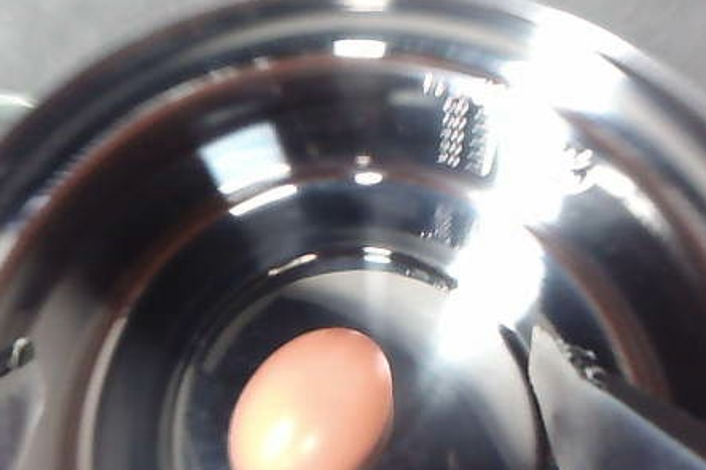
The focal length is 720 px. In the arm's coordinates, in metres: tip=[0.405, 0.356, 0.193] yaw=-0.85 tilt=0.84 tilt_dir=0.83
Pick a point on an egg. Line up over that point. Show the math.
Egg: pixel (311, 413)
Going straight down, the gripper lands at: (322, 438)
Gap right in the picture: about -0.003 m
Gap up in the picture: about 0.007 m
Picture right, in the arm's axes = (cos(yaw), sin(yaw)) = (cos(-0.85), sin(-0.85)) = (0.660, -0.751)
Picture up, in the arm's axes = (-sin(yaw), cos(yaw)) = (0.751, 0.660)
Move = gap right * picture right + gap up * picture up = -0.003 * (0.660, -0.751) + 0.007 * (0.751, 0.660) = (0.003, 0.007) m
Goal = tip + move = (0.405, 0.356) + (0.003, 0.007) = (0.408, 0.363) m
Length of the move = sqrt(0.003^2 + 0.007^2) = 0.008 m
Already lined up (within 0.02 m)? 0.008 < 0.02, so yes
